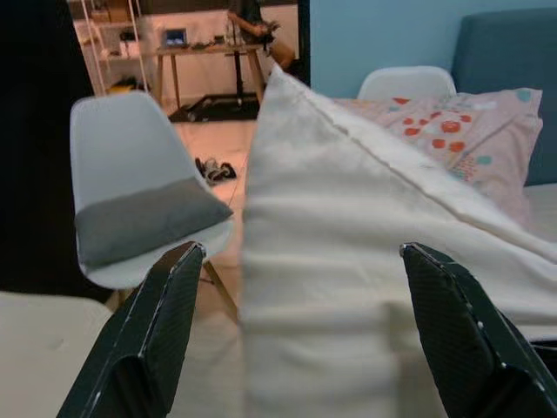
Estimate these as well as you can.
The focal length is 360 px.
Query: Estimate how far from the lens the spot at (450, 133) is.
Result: Around 34.8 in
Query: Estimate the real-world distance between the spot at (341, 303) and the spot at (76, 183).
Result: Around 43.8 in
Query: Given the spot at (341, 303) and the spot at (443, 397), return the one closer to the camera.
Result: The spot at (443, 397)
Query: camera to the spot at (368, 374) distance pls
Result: Around 4.7 in
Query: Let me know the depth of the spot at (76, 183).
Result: Around 41.4 in
